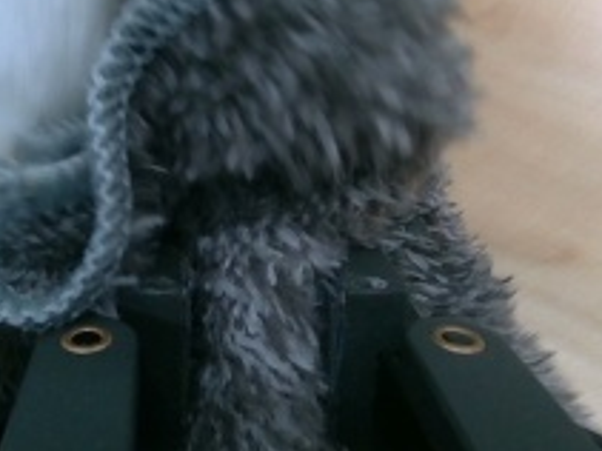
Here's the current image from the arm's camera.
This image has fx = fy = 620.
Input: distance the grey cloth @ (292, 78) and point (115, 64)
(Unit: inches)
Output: 0.9 in.
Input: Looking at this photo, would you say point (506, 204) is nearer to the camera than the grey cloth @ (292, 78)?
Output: No.
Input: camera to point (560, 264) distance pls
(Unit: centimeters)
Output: 16.2 cm.
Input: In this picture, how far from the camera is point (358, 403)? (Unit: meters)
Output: 0.082 m.
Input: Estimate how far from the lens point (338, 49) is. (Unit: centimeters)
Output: 8.6 cm.
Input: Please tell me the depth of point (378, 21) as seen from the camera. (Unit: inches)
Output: 3.5 in.
